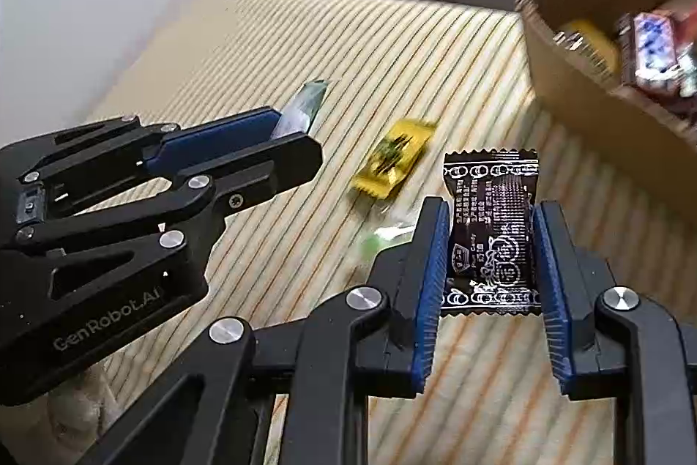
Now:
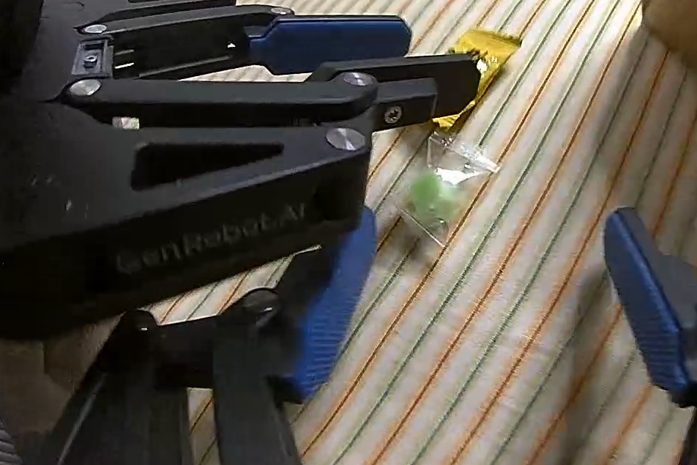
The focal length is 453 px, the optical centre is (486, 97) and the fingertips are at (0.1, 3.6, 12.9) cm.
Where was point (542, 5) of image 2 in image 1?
[455, 93]
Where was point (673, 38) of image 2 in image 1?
[556, 111]
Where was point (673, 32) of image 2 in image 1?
[554, 107]
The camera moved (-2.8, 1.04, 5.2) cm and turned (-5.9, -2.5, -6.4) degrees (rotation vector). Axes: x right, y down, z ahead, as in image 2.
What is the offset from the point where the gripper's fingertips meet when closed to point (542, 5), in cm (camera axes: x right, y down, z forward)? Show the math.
Match in image 1: (455, 93)
Lens distortion: small
With the camera's turn undone = (455, 93) rotated by (5.9, 2.5, 6.4) degrees = (478, 44)
Parallax in x = 478 - 542 = -64 px
Pixels from centre = 478 - 486 = -8 px
Depth = (focal length · move right - pixels from centre · move ahead) / parallax = (453 · (-2.8) - (-8) · 5.2) / (-64) = (-1268.4 - (-41.6)) / (-64) = -1226.8 / (-64) = 19.2 cm
Right of the camera = (x - centre x) · depth / focal length = (542 - 486) · 19.2 / 453 = 2.4 cm
Down from the camera = (y - centre y) · depth / focal length = (5 - 97) · 19.2 / 453 = -3.9 cm
From the fingertips = (right, down, depth) - fingertips = (2.4, -3.9, 19.2) - (0.1, 3.6, 12.9) = (2.3, -7.5, 6.3) cm
Between the fingers? no
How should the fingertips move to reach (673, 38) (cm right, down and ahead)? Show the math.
Match in image 1: (556, 111)
Lens distortion: too large to triangulate
Estimated depth ≈ 15.7 cm
Right of the camera ≈ 7.0 cm
Down from the camera ≈ -2.2 cm
From the fingertips = (right, down, depth) - fingertips = (7.0, -2.2, 15.7) - (0.1, 3.6, 12.9) = (6.9, -5.8, 2.8) cm
Between the fingers? no
